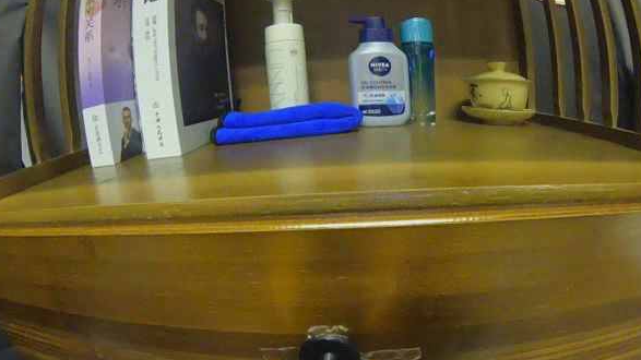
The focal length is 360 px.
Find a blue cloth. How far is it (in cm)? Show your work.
Location: (287, 122)
Edge pixels: (217, 129), (362, 114)
Apparent size = √((362 − 217)² + (129 − 114)²) = 146 px
Physical size ≈ 13.4 cm
Distance from the camera = focal length × physical size / apparent size = 360 × 13.4 / 146 = 33.0 cm
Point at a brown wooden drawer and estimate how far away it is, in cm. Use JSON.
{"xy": [344, 289], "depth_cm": 14.2}
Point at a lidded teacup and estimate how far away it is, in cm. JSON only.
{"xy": [498, 92], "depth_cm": 33.1}
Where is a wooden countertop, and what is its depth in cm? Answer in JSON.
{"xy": [388, 179], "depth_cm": 15.4}
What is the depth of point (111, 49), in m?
0.245
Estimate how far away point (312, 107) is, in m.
0.311
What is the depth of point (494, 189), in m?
0.135
